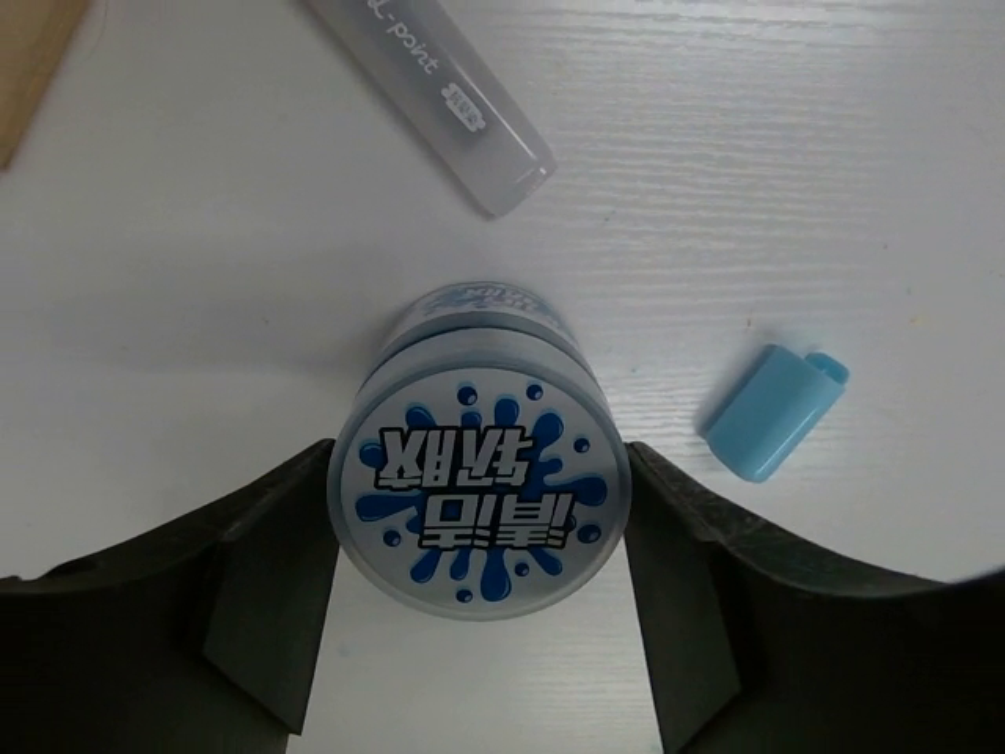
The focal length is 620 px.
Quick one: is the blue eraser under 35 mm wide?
yep

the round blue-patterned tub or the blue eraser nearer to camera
round blue-patterned tub

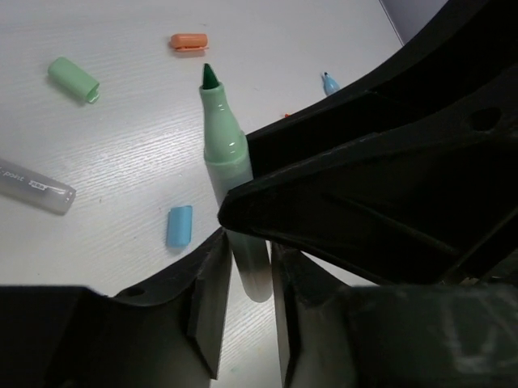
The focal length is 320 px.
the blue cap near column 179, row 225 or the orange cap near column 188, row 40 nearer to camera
blue cap

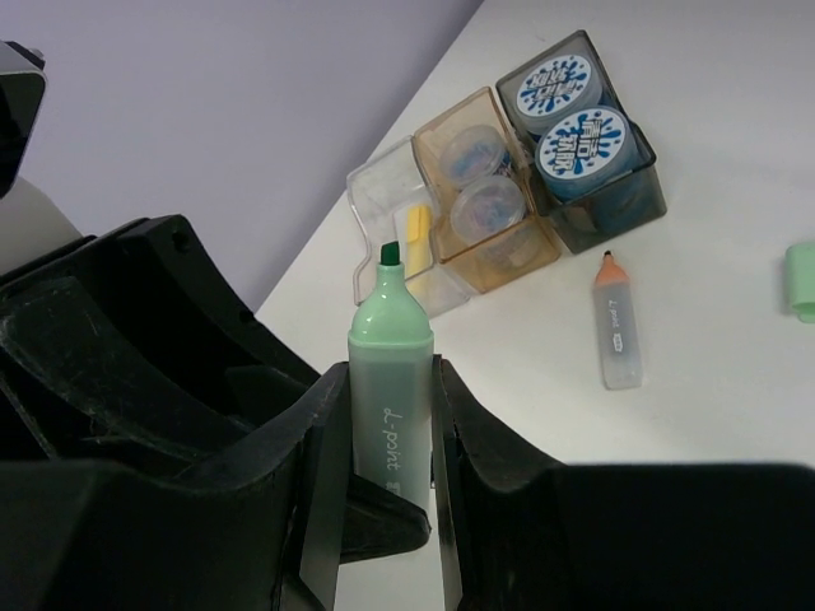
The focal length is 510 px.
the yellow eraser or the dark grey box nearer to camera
dark grey box

